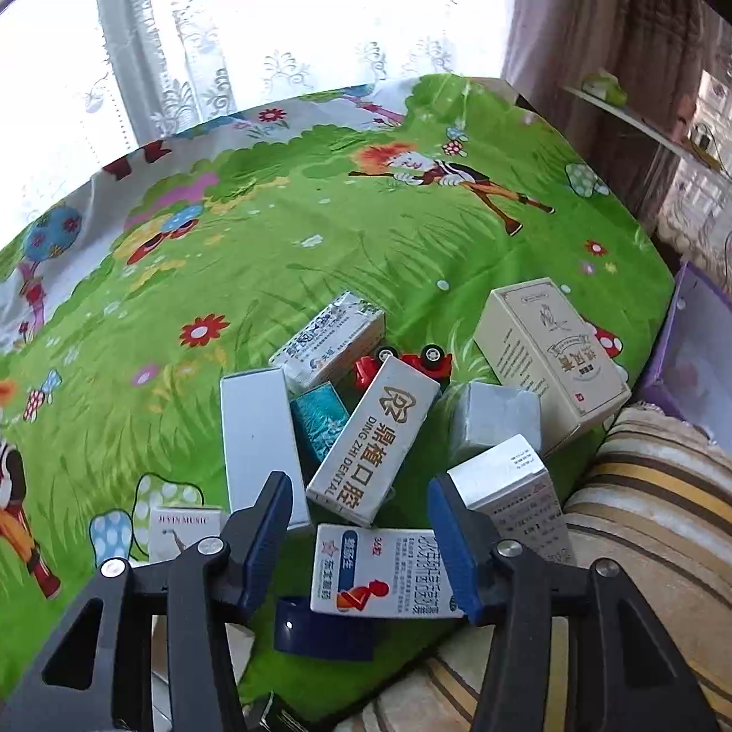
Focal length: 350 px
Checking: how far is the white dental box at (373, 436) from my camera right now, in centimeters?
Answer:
Around 15.3 centimeters.
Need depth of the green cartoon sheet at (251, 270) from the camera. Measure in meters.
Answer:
Maybe 0.279 meters.
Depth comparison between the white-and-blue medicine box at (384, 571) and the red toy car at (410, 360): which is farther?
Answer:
I think the red toy car.
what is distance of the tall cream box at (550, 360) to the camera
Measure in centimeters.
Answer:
I'd say 16.8 centimeters.
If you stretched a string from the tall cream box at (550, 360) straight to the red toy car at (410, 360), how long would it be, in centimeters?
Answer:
Around 7.8 centimeters.
